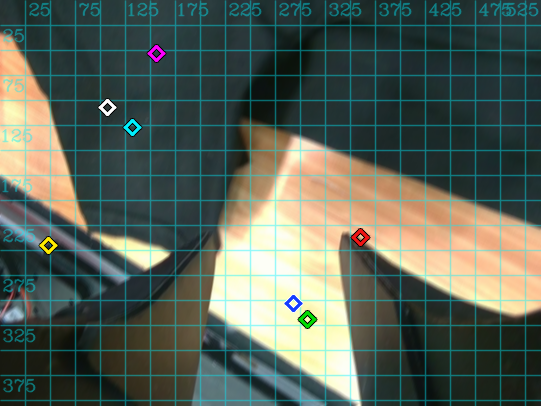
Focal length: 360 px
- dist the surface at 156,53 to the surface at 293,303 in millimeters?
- The surface at 156,53 and the surface at 293,303 are 152 millimeters apart.
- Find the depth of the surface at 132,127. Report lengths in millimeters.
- The estimated depth of the surface at 132,127 from the camera is 207 millimeters.
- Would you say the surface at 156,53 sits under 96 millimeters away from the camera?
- no
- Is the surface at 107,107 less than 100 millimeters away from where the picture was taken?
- no
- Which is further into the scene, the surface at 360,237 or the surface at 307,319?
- As for the surface at 360,237 and the surface at 307,319, the farther away is the surface at 307,319.
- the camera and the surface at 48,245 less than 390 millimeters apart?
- yes
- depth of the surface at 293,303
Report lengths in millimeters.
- Relative to the camera, the surface at 293,303 sits at a depth of 207 millimeters.
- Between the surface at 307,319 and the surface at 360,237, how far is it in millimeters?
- The estimated distance from the surface at 307,319 to the surface at 360,237 is 63 millimeters.
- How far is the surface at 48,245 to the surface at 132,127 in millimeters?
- The surface at 48,245 and the surface at 132,127 sit about 150 millimeters from each other.
